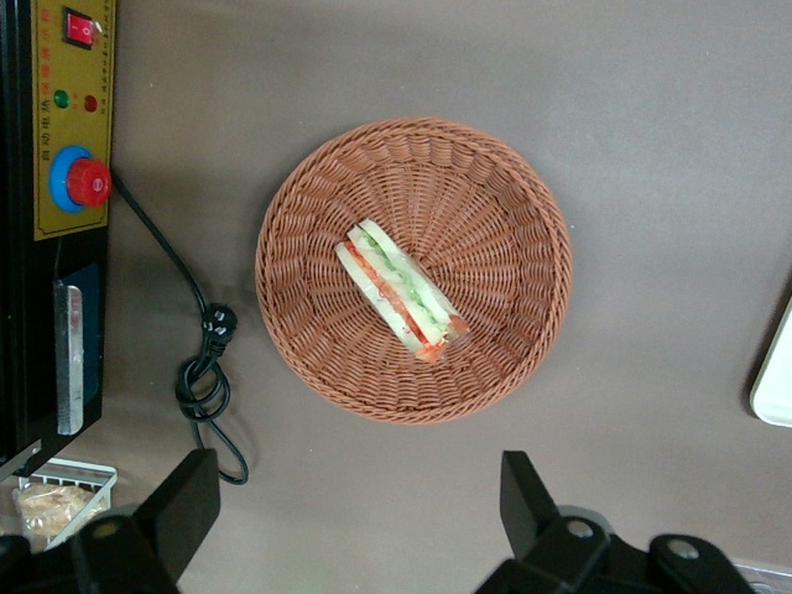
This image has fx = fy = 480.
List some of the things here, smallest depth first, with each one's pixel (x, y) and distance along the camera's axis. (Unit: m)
1. black yellow control box: [57, 57]; 0.368 m
2. wrapped sandwich: [410, 303]; 0.398 m
3. round wicker basket: [468, 207]; 0.460 m
4. black power cable: [218, 322]; 0.497 m
5. bread in plastic bag: [45, 510]; 0.571 m
6. white plastic object: [99, 480]; 0.575 m

